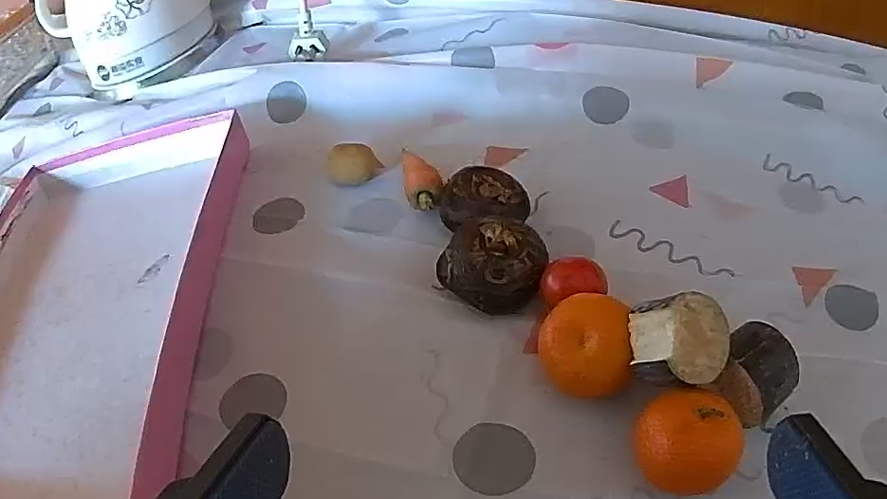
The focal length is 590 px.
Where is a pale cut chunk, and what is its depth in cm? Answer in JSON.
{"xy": [680, 339], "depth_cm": 19.5}
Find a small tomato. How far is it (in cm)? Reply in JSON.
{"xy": [571, 282], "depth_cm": 24.8}
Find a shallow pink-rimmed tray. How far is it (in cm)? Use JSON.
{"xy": [199, 266], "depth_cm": 25.4}
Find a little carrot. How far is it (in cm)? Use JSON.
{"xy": [419, 177], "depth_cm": 31.1}
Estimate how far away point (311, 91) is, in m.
0.38
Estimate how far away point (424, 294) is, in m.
0.27
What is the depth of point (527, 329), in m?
0.26
